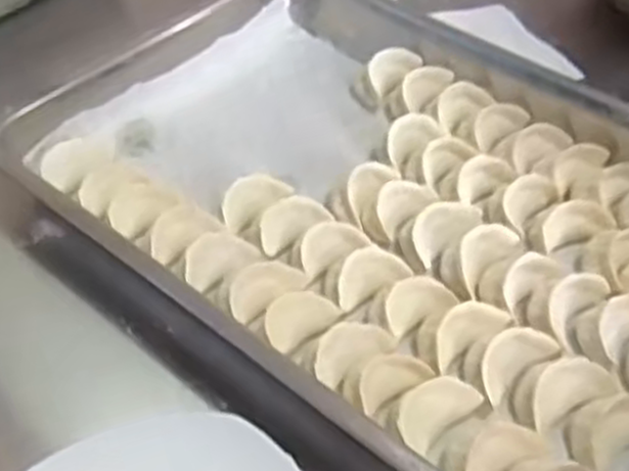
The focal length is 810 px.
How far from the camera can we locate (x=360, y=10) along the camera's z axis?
733 millimetres

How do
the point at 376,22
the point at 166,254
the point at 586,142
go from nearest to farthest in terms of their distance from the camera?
the point at 166,254
the point at 586,142
the point at 376,22

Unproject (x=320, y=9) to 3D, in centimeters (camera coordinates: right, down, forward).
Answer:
(0.2, -19.4, 75.0)

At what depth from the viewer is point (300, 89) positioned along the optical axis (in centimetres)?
69.6

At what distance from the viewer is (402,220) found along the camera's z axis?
568mm

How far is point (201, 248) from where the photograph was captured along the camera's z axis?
0.54 meters

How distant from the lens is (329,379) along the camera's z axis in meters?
0.47

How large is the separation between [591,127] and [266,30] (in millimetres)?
281

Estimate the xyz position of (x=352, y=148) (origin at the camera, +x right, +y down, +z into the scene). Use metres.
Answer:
(0.027, -0.065, 0.651)

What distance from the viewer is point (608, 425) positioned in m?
0.45

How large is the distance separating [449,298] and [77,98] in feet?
1.05

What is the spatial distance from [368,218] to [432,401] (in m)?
0.16

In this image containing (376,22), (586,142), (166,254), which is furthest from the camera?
(376,22)

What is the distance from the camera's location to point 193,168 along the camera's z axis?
62.8 centimetres

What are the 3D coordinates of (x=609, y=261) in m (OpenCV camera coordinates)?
(0.186, 0.019, 0.539)

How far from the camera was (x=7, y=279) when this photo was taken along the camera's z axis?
816 millimetres

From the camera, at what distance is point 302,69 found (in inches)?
28.06

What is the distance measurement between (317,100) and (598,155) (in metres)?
0.22

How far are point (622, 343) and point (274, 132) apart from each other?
306 millimetres

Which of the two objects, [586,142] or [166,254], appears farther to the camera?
[586,142]

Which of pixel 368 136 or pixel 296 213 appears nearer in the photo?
pixel 296 213

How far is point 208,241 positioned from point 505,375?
0.681ft
